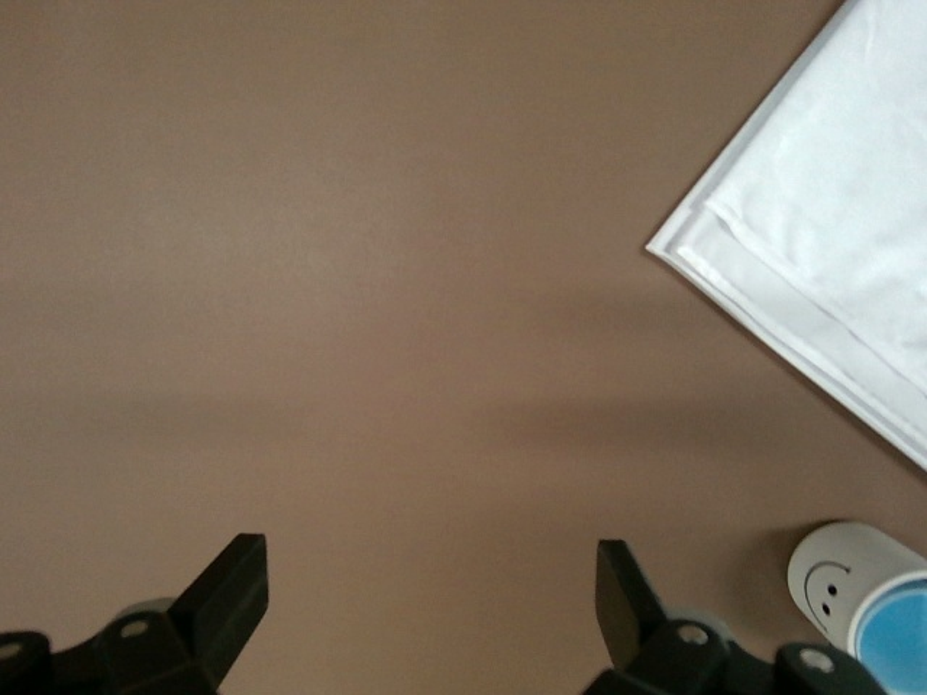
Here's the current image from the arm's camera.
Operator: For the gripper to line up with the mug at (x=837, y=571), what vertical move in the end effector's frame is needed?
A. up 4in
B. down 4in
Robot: B. down 4in
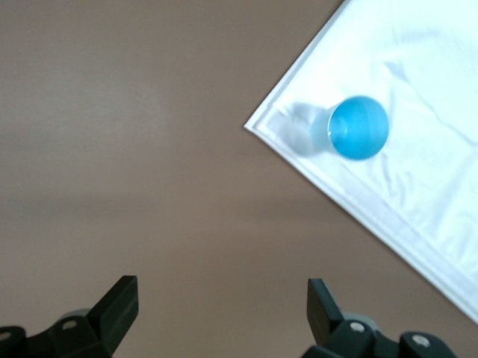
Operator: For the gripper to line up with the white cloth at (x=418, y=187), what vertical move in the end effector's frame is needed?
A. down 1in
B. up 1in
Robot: B. up 1in
